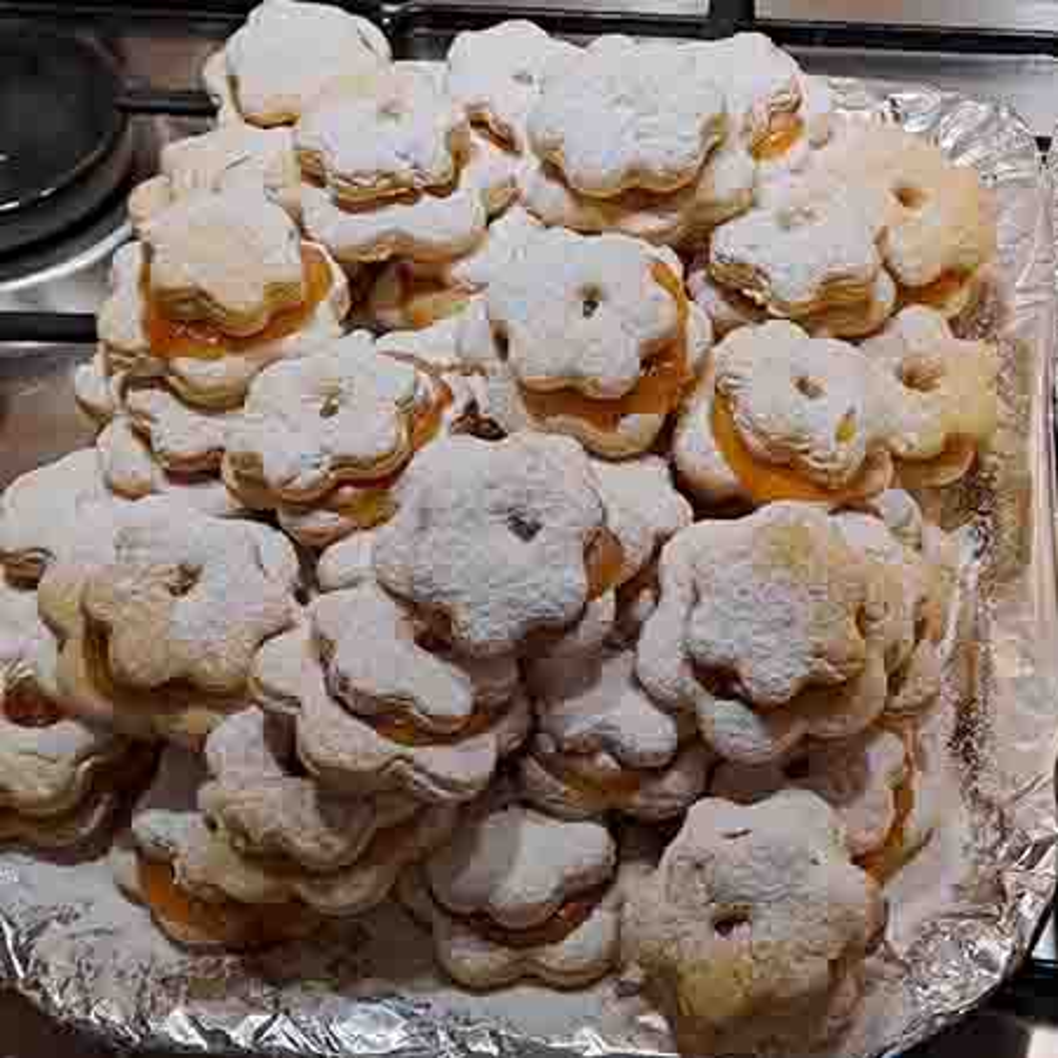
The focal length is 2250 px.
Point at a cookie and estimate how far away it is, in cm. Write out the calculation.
Position in the image: (379, 739)
Opposite edges: (252, 690), (494, 772)
Span in the image = sqrt((494 - 252)^2 + (772 - 690)^2) = 256 px
Actual span ≈ 5.6 cm
Depth = focal length * actual span / span in the image = 2250 * 5.6 / 256 = 49.2 cm
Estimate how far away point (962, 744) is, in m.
0.574
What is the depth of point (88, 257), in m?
0.704
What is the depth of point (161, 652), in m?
0.511
